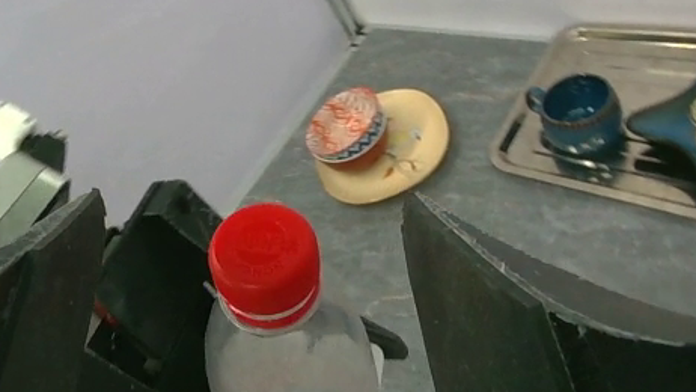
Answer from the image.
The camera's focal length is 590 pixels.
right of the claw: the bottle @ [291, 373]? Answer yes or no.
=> Yes.
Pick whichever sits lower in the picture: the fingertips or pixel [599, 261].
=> Pixel [599, 261].
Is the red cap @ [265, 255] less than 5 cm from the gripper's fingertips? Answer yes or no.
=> Yes.
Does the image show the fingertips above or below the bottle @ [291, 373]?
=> Above.
